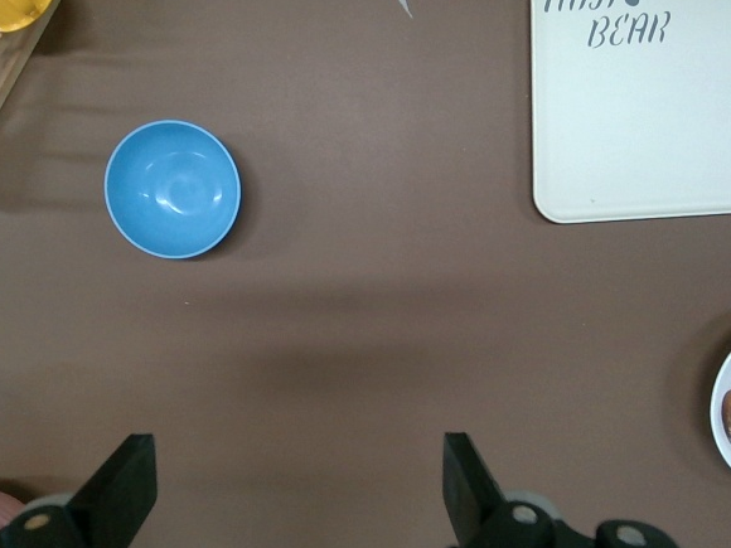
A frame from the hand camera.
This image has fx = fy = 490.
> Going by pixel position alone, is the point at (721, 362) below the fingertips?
Nope.
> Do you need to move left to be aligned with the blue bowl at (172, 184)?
Yep
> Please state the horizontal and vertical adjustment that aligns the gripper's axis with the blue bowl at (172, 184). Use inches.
The gripper should go 6.2 in left and 4.3 in up.
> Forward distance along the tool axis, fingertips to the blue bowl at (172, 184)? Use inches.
Something like 14.1 in.
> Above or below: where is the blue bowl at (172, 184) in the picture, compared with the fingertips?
In the picture, the blue bowl at (172, 184) is above the fingertips.
